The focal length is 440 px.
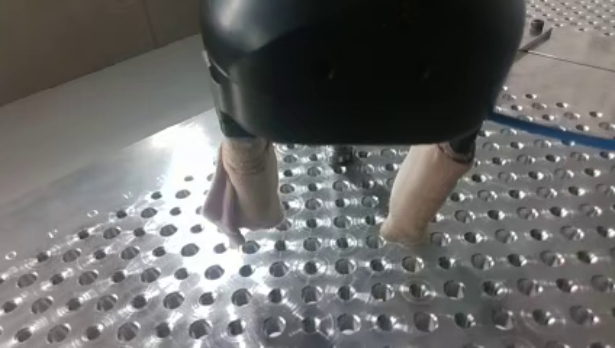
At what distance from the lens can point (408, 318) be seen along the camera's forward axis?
0.17m

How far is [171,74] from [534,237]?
7.136 feet

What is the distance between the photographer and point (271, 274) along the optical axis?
0.19 meters

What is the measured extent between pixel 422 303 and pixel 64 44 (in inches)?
95.29

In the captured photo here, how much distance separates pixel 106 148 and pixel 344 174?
1.61 m

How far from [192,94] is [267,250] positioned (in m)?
1.87

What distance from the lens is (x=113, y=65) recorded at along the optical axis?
7.541ft

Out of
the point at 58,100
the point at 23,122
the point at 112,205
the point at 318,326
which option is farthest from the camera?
the point at 58,100

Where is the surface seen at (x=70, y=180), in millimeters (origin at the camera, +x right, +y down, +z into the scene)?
(-141, -4, 258)

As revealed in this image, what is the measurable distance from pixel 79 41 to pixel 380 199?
2.38 meters

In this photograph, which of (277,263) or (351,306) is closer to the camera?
(351,306)

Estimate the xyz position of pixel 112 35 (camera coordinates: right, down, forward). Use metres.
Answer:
(-1.024, -0.780, 2.264)

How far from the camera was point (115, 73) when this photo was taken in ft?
7.25

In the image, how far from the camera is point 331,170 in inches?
9.63

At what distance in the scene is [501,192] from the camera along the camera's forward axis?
21.9cm

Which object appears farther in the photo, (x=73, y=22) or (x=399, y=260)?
(x=73, y=22)

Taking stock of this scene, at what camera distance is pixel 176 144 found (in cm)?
28.1

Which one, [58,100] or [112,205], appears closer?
[112,205]

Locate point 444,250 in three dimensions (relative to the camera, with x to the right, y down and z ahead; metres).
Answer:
(0.057, 0.027, 0.191)

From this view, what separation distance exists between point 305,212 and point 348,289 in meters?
0.05

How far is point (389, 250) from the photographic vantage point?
0.19 metres

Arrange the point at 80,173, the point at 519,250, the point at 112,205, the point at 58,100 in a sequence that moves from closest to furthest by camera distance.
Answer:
the point at 519,250 < the point at 112,205 < the point at 80,173 < the point at 58,100

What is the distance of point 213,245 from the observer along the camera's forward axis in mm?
206
